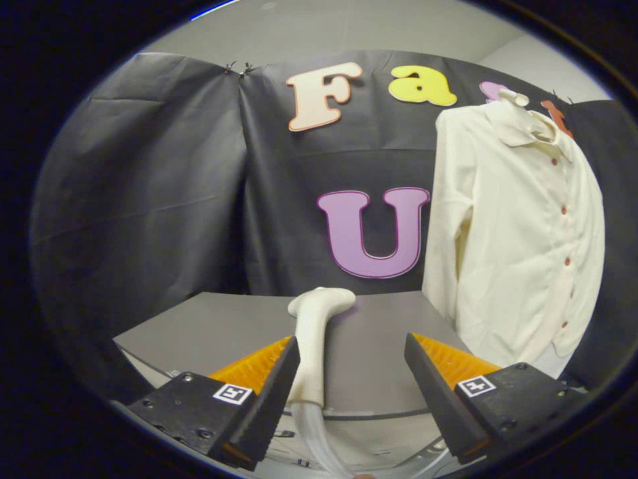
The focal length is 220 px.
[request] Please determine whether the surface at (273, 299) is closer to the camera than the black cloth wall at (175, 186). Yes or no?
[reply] yes
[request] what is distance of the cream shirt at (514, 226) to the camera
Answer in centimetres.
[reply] The depth is 24.4 cm.
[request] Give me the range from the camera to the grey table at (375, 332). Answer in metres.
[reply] About 0.273 m.
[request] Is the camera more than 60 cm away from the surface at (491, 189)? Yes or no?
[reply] no
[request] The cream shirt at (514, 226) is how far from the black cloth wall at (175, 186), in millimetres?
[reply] I'd say 817 mm.
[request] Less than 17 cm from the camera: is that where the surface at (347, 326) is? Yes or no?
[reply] no
